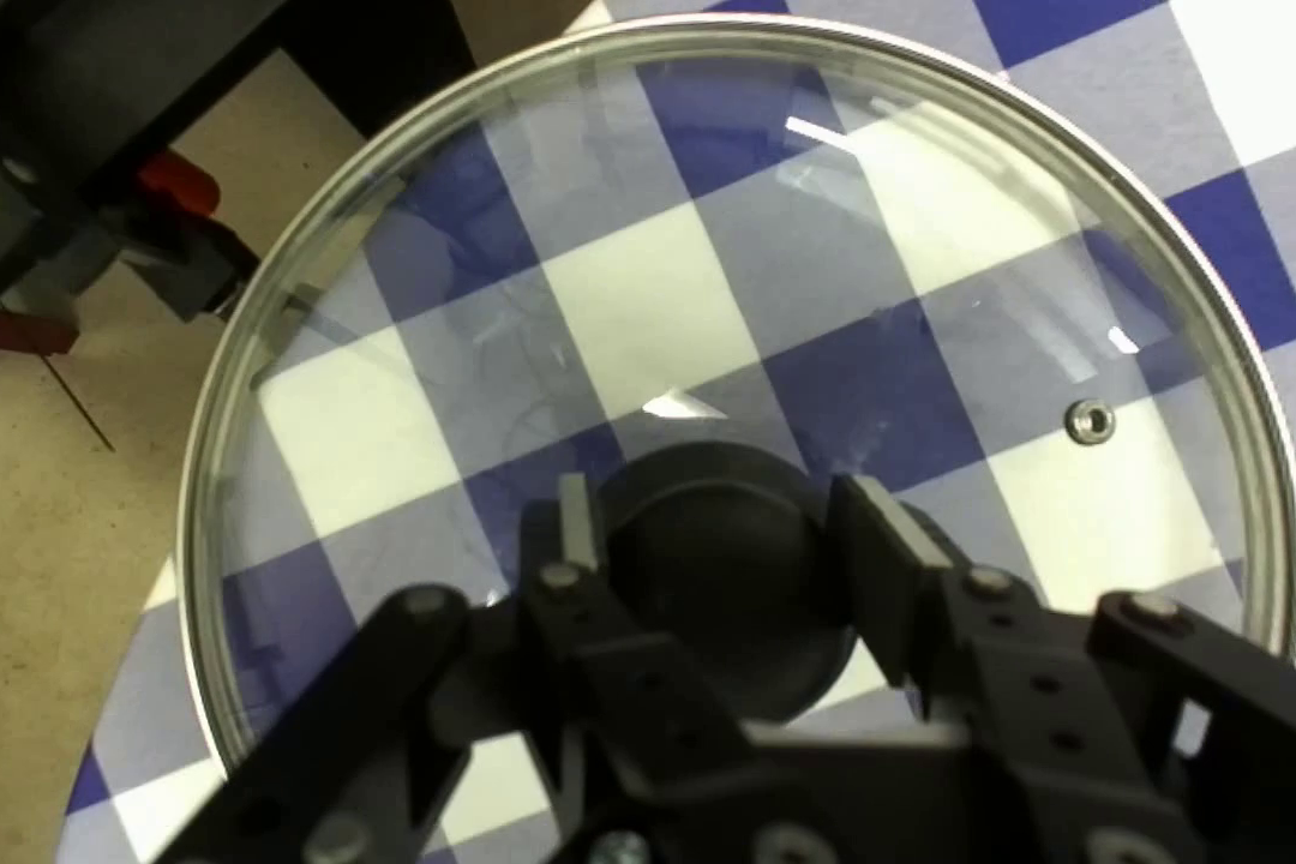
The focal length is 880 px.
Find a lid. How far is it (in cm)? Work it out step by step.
Pixel: (727, 229)
Opposite edges: (200, 414), (1235, 312)
Size in pixels = sqrt((1235 - 200)**2 + (414 - 312)**2) = 1040 px
Actual size ~ 24.7 cm
Distance = focal length * actual size / size in pixels = 880 * 24.7 / 1040 = 20.9 cm
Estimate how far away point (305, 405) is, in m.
0.240
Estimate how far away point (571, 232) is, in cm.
22.8
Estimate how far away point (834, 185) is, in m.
0.218
